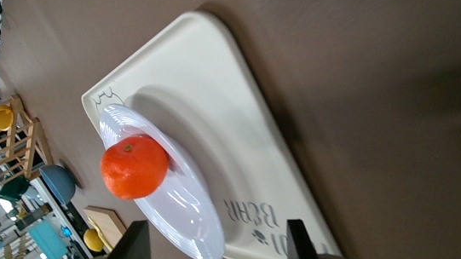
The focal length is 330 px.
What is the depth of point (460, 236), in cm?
19.2
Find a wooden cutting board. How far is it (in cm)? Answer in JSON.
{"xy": [106, 218], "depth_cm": 86.0}
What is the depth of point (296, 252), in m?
0.126
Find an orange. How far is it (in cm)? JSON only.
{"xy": [134, 164], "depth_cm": 35.8}
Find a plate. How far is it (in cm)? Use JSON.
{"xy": [180, 208], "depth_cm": 43.6}
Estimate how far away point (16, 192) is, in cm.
104.3
